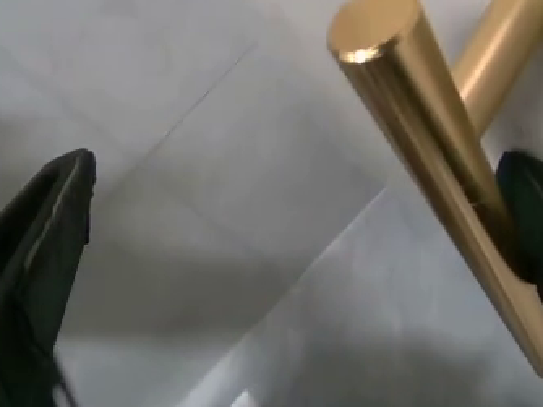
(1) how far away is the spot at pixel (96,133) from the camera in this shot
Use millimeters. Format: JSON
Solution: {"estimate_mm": 800}
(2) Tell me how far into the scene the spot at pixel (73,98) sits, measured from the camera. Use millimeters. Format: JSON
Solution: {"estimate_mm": 754}
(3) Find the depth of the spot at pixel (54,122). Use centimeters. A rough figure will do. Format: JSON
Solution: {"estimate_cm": 76}
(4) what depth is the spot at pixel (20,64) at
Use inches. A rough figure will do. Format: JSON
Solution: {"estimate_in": 27}
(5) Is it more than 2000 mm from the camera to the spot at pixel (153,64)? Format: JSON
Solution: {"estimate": false}
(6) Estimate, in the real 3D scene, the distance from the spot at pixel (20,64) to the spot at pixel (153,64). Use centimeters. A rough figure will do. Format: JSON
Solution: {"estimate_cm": 18}
